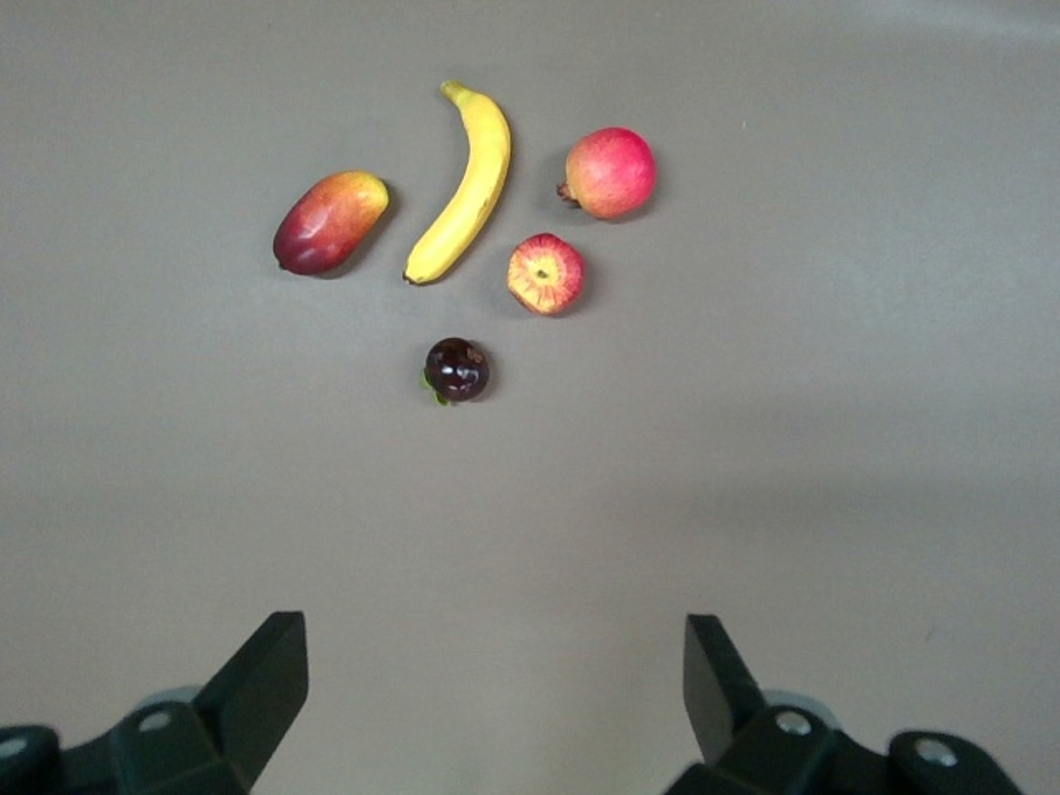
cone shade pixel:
Not in the image
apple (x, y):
545,274
